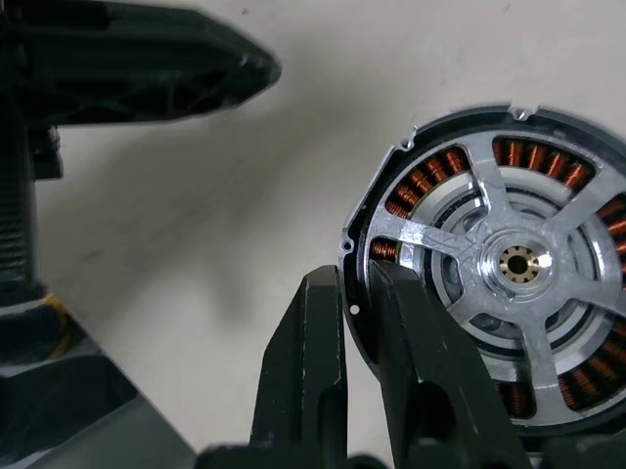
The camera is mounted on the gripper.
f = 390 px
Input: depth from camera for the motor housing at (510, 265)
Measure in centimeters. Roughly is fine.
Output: 9
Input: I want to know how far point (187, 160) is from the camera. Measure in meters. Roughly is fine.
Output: 0.17
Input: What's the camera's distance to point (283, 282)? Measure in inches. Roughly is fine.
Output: 6
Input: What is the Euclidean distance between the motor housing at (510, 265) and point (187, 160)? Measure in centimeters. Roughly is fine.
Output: 13
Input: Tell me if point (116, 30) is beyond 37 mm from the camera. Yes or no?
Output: Yes.
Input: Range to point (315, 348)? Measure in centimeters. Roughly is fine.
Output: 7
